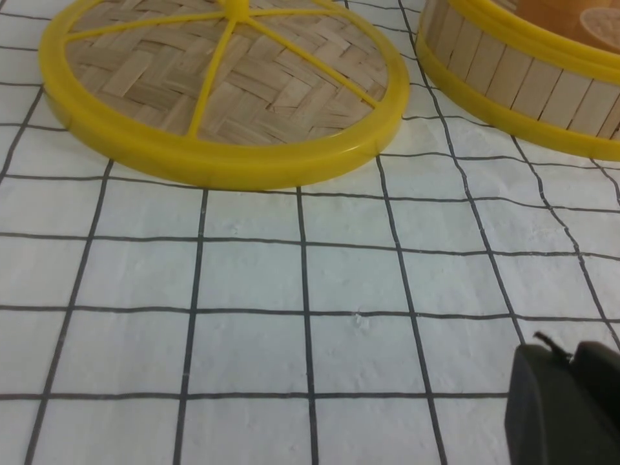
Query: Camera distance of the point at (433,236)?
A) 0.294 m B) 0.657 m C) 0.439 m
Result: A
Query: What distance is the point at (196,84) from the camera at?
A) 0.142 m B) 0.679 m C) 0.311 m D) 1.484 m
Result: C
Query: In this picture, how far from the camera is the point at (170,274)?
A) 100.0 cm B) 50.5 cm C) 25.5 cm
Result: C
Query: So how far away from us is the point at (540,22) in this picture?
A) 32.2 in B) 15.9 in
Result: B
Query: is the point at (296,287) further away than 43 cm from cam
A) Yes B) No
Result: B
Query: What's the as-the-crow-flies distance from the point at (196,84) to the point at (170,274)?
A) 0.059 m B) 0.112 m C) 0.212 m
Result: B
